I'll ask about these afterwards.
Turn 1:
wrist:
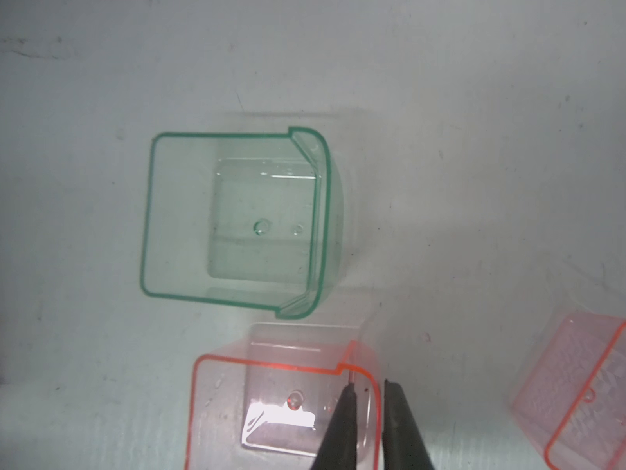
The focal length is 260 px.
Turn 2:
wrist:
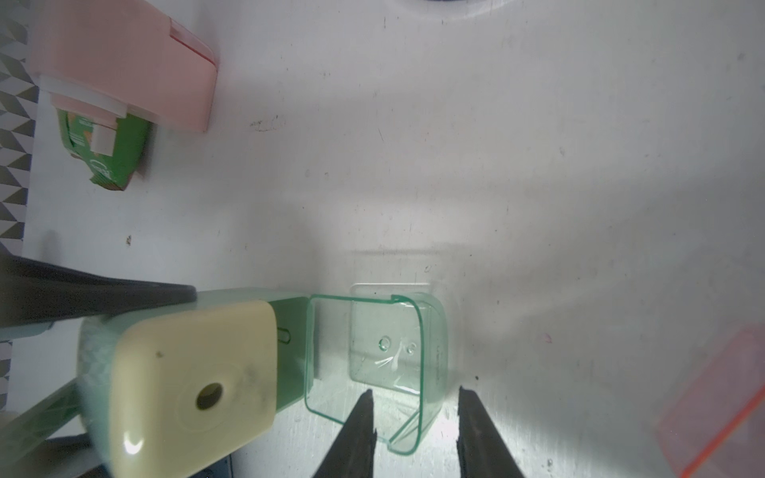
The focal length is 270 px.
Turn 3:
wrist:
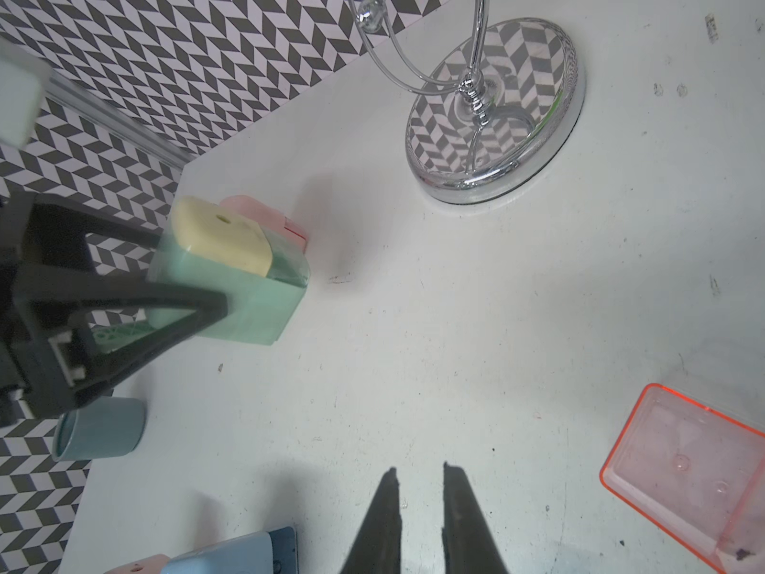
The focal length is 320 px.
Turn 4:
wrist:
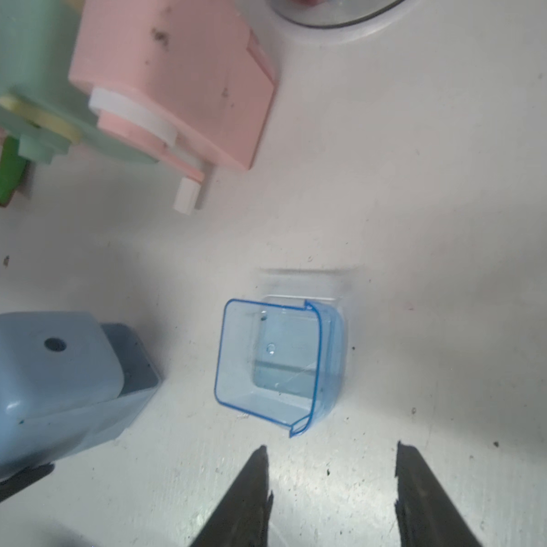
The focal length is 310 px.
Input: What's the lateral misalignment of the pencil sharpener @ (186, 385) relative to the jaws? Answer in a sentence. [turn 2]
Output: The lateral move that lines the hand up with the pencil sharpener @ (186, 385) is 8.2 cm left.
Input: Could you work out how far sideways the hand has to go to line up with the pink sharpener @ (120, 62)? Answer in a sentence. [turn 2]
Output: The off-center distance of the pink sharpener @ (120, 62) from the gripper centerline is 17.9 cm left.
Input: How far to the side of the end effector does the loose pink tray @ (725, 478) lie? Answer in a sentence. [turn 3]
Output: The left/right displacement of the loose pink tray @ (725, 478) relative to the tool tip is 14.3 cm right.
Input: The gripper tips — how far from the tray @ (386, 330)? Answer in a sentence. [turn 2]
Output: The gap between the jaw tips and the tray @ (386, 330) is about 4.6 cm.
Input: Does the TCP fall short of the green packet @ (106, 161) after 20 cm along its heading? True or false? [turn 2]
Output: false
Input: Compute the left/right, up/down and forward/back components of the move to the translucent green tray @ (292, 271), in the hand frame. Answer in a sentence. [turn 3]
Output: Relative to the jaws and in their own frame, the translucent green tray @ (292, 271) is 7.3 cm left, 0.6 cm up and 13.6 cm forward.
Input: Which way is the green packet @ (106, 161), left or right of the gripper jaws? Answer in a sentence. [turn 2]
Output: With the gripper as reference, the green packet @ (106, 161) sits to the left.
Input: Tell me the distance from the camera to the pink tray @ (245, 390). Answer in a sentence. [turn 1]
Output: Seen from the camera, the pink tray @ (245, 390) lies at a depth of 11.2 cm.
